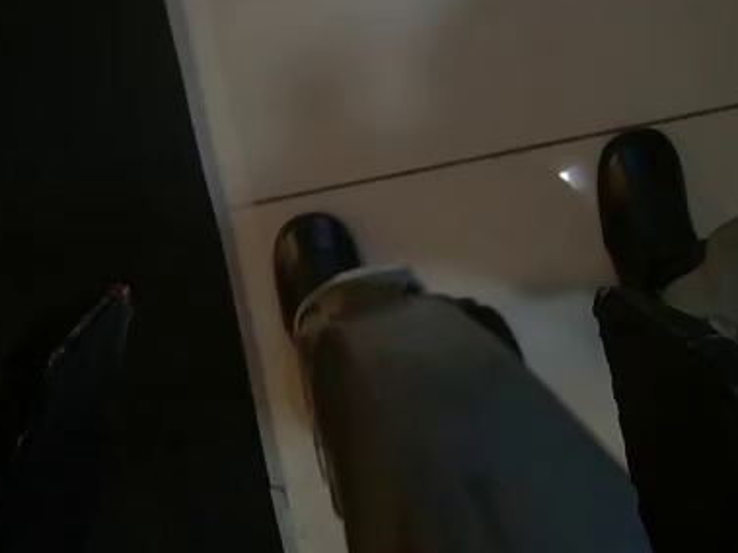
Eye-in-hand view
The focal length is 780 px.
What is the distance between the camera and point column 555, row 180? Use a full sentence.
The distance between the camera and point column 555, row 180 comes out to 66.6 cm.
How far off is point column 80, row 470 from whoever took this picture? Use a full sentence.
Along the camera's viewing axis, point column 80, row 470 is 8.6 cm out.
I want to know how far point column 256, row 460 is from the camera. Use a full sentence.
The camera is separated from point column 256, row 460 by 67.1 cm.
camera to point column 326, row 174 distance pls
Use a full sentence.
Point column 326, row 174 has a depth from the camera of 63.7 cm.
Say the depth of point column 711, row 152. Use a full sentence.
The distance between the lens and point column 711, row 152 is 68.1 cm.
How far is point column 343, row 160 from me, looking through this camera? Use a full sentence.
The photo places point column 343, row 160 at a depth of 63.7 cm.
